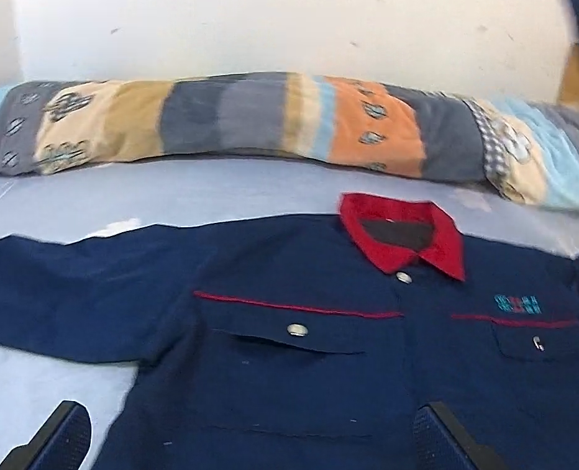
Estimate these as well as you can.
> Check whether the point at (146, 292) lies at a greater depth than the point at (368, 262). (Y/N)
N.
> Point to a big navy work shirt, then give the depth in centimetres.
(307, 375), 30.4 cm
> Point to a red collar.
(403, 238)
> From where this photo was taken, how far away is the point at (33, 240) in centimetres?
43.6 cm.
